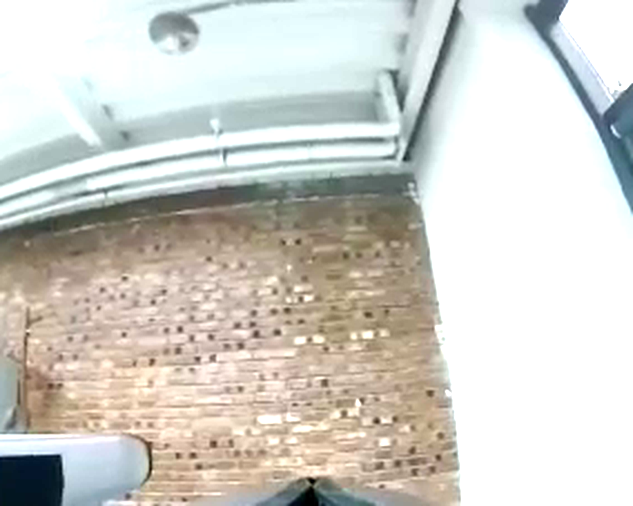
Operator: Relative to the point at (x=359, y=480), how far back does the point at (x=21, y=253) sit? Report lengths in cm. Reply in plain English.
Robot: Depth difference is 59 cm.
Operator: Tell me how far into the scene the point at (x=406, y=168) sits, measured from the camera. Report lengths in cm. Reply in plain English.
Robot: It's about 224 cm away.
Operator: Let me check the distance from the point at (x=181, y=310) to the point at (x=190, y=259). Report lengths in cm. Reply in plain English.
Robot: Roughly 32 cm in a straight line.
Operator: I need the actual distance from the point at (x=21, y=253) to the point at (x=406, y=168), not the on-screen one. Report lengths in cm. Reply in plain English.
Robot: That's roughly 283 cm.
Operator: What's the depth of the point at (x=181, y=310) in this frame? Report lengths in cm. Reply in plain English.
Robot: Roughly 187 cm.
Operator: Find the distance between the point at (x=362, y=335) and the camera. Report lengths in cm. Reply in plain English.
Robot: I'd estimate 180 cm.
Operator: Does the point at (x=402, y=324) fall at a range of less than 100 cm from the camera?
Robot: Nope
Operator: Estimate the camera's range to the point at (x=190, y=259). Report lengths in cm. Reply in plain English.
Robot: About 200 cm from the camera.
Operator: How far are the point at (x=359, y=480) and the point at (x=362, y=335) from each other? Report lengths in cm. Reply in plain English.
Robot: The distance is about 78 cm.
